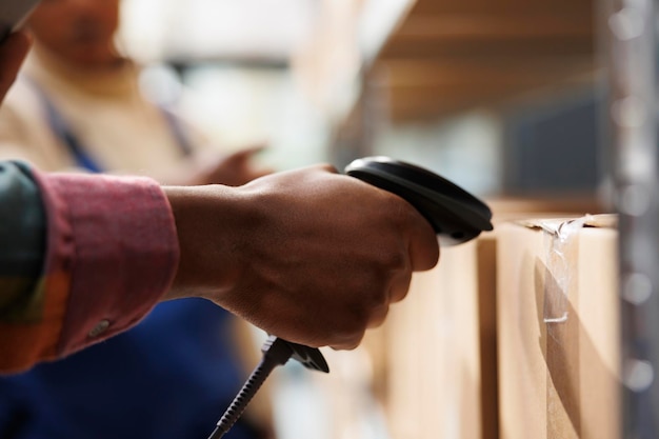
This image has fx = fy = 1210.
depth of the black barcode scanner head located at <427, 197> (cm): 68
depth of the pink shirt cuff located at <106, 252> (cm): 59
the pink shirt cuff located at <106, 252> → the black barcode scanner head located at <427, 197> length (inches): 7
